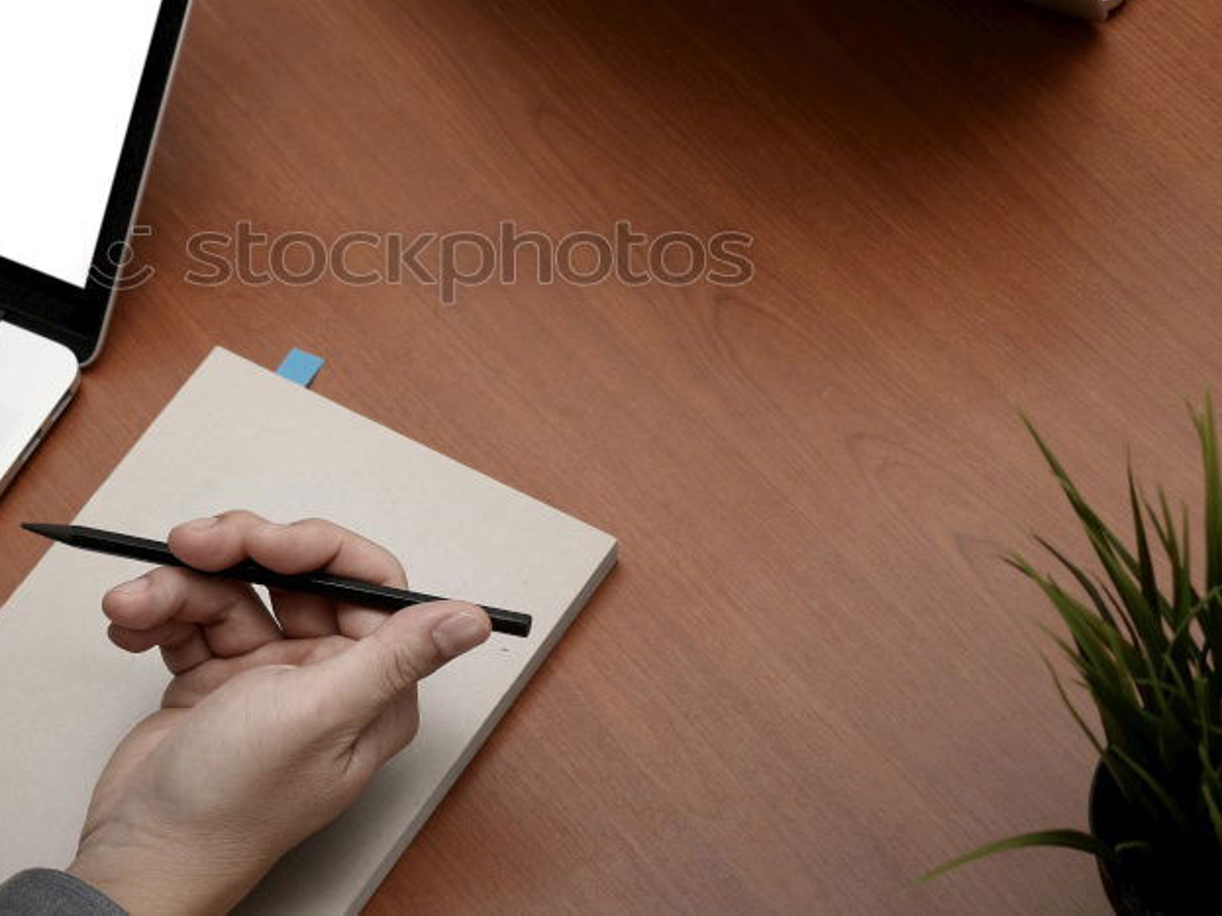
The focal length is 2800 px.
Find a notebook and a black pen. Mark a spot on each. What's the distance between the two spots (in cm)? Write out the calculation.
Notebook: at (95, 691), depth ≈ 93.4 cm
Black pen: at (269, 577), depth ≈ 90.0 cm
Gap across the image ≈ 7.3 cm
Depth gap = 93.4 − 90.0 = 3.4 cm
Distance = √(gap across the image² + depth gap²) = √(7.3² + 3.4²) = 8.1 cm
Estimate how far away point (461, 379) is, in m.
1.004
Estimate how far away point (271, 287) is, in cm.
103.9
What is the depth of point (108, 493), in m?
0.981
